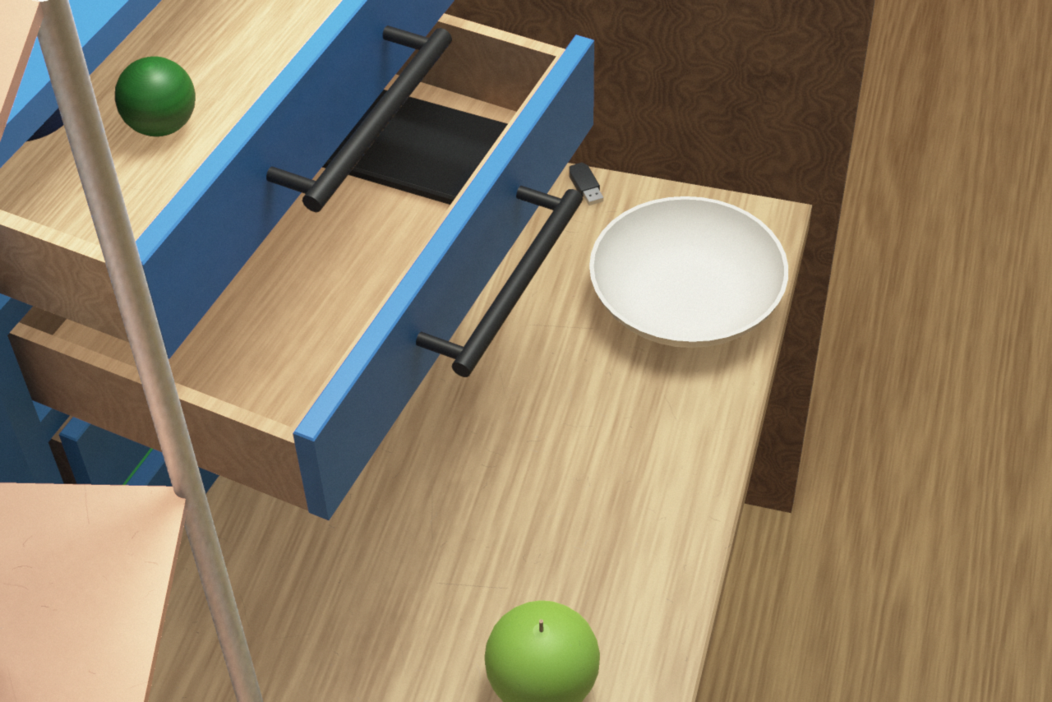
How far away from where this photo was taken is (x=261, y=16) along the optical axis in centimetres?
101.6

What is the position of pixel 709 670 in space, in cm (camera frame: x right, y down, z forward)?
(20.6, 35.8, 195.7)

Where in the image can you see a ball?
[154, 96]

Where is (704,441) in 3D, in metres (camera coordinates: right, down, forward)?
(0.120, 0.060, 1.171)

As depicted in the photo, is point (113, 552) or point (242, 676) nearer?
point (113, 552)

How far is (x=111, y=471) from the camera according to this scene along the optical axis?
1006 millimetres

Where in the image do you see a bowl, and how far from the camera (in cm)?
(689, 271), 126.6 cm

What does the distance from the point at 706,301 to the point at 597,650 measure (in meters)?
0.320

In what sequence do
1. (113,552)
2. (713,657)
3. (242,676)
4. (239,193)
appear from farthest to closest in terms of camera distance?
(713,657), (242,676), (239,193), (113,552)

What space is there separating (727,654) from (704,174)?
1.895 feet

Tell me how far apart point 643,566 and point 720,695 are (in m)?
0.875

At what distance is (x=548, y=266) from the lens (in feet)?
4.193

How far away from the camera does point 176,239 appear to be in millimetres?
818

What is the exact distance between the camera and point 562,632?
100.7 centimetres

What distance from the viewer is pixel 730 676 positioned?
76.82 inches

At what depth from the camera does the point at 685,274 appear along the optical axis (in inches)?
49.77

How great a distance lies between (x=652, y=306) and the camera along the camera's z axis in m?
1.245

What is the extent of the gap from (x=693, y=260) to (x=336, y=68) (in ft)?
1.416

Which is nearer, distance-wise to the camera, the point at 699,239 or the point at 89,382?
the point at 89,382
